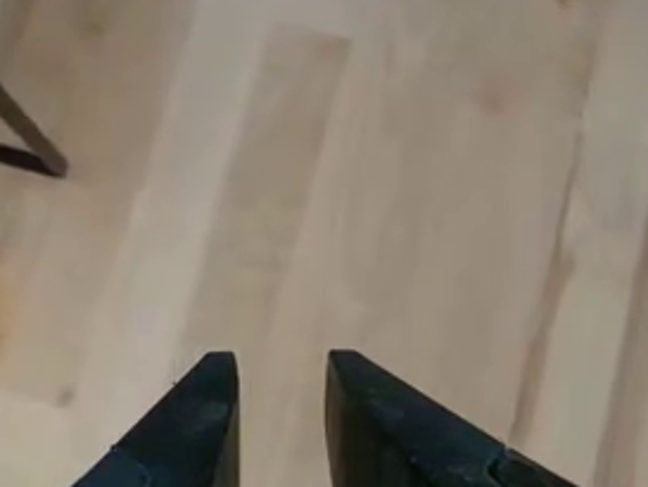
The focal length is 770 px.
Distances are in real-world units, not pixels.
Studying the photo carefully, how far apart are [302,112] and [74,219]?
146mm

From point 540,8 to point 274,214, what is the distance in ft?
0.667

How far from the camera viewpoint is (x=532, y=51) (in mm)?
474

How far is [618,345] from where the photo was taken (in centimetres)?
44.8

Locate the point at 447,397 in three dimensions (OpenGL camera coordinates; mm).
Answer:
(66, -85, -433)

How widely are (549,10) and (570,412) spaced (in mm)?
234

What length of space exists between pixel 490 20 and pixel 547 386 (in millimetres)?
215

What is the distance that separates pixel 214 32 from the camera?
456 mm

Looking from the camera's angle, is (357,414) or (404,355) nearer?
(357,414)

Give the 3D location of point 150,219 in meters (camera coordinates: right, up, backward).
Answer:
(-0.100, 0.014, -0.433)

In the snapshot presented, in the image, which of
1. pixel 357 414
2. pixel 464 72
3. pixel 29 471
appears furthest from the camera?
pixel 464 72

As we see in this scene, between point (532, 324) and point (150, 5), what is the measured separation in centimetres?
28.9

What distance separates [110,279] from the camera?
1.392ft

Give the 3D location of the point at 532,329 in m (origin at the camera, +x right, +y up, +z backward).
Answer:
(0.114, -0.047, -0.444)

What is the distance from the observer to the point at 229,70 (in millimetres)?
453

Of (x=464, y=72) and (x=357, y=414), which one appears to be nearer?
(x=357, y=414)

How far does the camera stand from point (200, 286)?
42.9 centimetres

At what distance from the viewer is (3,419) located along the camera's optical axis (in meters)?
0.405

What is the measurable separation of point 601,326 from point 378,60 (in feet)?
0.644

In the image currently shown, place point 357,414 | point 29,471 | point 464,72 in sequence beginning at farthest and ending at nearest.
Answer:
point 464,72
point 29,471
point 357,414

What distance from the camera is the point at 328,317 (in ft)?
1.423

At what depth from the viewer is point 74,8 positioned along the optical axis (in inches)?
17.74
